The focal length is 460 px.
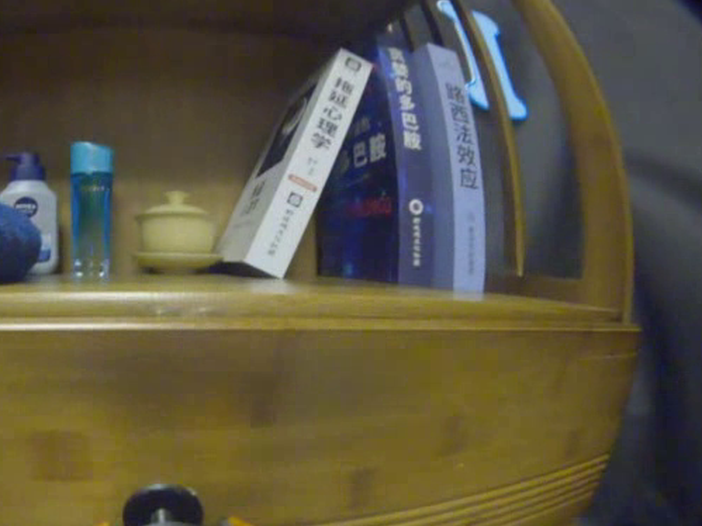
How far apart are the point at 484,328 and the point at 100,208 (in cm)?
33.9

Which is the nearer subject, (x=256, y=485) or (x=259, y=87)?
(x=256, y=485)

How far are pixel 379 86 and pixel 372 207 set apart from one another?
0.13m

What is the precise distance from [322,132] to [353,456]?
0.979ft

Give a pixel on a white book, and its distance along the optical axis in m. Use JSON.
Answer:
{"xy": [293, 166], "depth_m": 0.359}

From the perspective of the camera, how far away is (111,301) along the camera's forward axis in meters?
0.13

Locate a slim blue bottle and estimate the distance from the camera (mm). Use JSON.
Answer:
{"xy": [89, 208], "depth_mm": 360}

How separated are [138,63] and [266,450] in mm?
524

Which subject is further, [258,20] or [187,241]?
[258,20]

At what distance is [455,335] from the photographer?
7.06 inches

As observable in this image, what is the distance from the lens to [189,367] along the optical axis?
0.436 feet

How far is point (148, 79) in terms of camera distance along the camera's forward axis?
473mm

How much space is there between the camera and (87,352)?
0.392 ft

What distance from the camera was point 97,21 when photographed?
43.9cm

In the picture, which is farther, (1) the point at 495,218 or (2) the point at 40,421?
(1) the point at 495,218

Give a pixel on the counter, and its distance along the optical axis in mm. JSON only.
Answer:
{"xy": [162, 304], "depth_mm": 137}

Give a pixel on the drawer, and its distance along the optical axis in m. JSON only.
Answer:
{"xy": [162, 431], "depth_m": 0.126}

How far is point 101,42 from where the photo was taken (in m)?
0.45

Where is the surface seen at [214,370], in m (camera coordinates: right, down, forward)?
(-0.042, 0.039, 0.136)

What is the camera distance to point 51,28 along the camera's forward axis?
0.42 meters

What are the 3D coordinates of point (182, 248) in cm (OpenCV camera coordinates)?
(-14.3, -1.7, 37.9)
